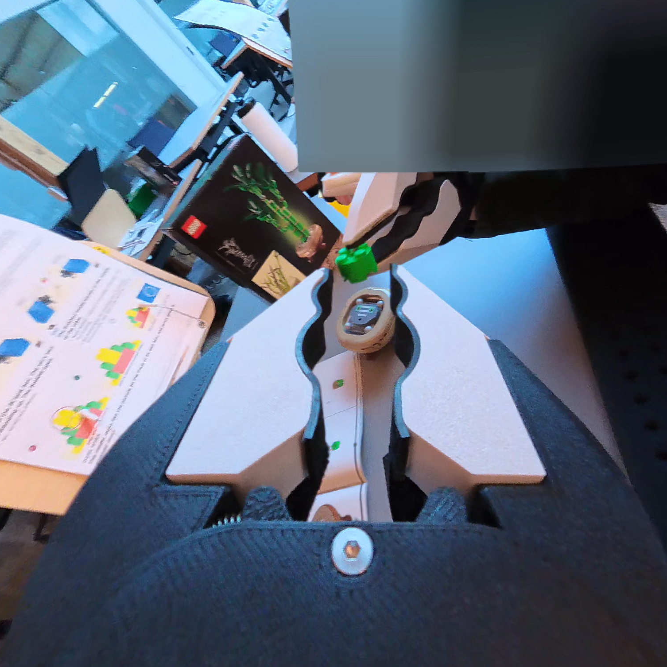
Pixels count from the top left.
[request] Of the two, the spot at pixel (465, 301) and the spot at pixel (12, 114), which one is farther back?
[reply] spot at pixel (12, 114)
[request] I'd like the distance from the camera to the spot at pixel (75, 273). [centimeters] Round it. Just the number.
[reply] 53
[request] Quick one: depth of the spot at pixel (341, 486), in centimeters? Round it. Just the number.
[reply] 44
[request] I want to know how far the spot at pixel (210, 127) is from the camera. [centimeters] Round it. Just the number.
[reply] 265
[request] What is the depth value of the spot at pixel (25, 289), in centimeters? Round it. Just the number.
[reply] 50
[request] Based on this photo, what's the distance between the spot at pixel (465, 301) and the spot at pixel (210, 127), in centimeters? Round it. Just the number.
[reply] 288
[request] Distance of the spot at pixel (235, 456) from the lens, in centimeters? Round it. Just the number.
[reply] 7
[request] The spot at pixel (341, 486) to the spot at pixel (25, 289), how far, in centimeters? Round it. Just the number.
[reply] 48
